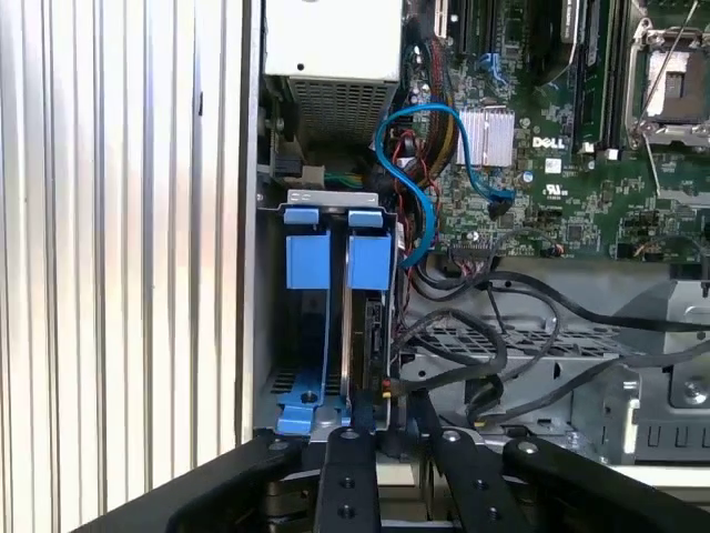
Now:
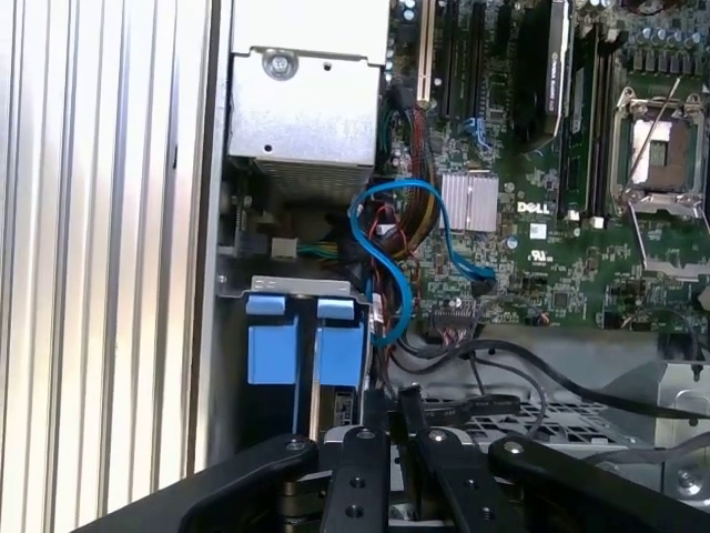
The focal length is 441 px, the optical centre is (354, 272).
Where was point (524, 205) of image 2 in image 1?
[539, 141]
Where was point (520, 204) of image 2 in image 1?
[536, 140]
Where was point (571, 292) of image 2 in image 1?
[585, 225]
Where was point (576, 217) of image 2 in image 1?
[590, 149]
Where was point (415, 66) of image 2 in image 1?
[431, 3]
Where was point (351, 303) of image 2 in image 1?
[379, 213]
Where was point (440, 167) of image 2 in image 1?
[457, 104]
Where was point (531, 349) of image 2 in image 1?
[546, 280]
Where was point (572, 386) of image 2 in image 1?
[586, 314]
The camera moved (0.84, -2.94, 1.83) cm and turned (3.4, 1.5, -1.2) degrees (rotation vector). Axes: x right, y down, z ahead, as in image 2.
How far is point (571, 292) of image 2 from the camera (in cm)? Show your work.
In image 1: (585, 225)
Lens distortion: small
Corrected for the turn = (585, 225) rotated by (-3.4, -1.5, 1.2) degrees = (570, 256)
Parallax in y = 256 - 292 = -36 px
Pixels from centre = 256 - 272 = -16 px
Depth = (focal length * move down - pixels from centre * move ahead) / parallax = (441 * (-2.94) - (-16) * 1.83) / (-36) = (-1296.54 - (-29.28)) / (-36) = -1267.26 / (-36) = 35.2 cm
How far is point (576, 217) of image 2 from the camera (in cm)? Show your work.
In image 1: (590, 149)
Lens distortion: small
Corrected for the turn = (590, 149) rotated by (-3.4, -1.5, 1.2) degrees = (574, 183)
Parallax in y = 183 - 217 = -34 px
Pixels from centre = 183 - 272 = -89 px
Depth = (focal length * move down - pixels from centre * move ahead) / parallax = (441 * (-2.94) - (-89) * 1.83) / (-34) = (-1296.54 - (-162.87)) / (-34) = -1133.67 / (-34) = 33.3 cm
